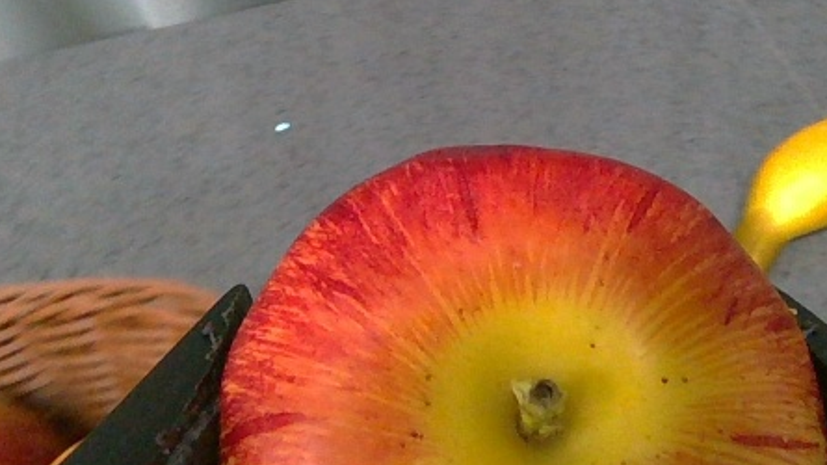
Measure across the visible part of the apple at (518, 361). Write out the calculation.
Physical size: about 6.0 cm
Endpoints: (227, 361), (809, 361)
Size in pixels = 809 - 227 = 582 px
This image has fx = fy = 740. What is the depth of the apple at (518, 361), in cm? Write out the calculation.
Distance from the camera = focal length * physical size / size in pixels = 740 * 6.0 / 582 = 7.6 cm
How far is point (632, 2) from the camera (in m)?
0.407
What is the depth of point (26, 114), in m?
0.405
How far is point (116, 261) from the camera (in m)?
0.329
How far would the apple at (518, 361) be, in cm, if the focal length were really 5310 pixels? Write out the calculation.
Distance from the camera = focal length * physical size / size in pixels = 5310 * 6.0 / 582 = 54.7 cm
